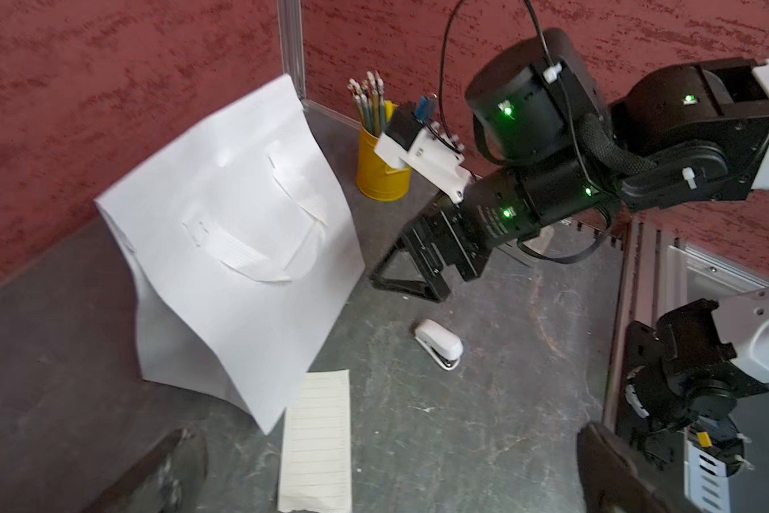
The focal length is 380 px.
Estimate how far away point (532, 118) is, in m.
0.250
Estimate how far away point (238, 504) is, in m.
0.366
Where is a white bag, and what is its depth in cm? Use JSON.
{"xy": [229, 221], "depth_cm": 34.5}
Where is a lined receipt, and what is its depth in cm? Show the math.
Pixel: (317, 479)
Edge pixels: (282, 443), (350, 443)
Apparent size = 350 − 282 = 68 px
True size ≈ 7.1 cm
Distance from the camera = focal length × true size ÷ apparent size = 380 × 7.1 ÷ 68 = 39.7 cm
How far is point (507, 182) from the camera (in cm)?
30.4
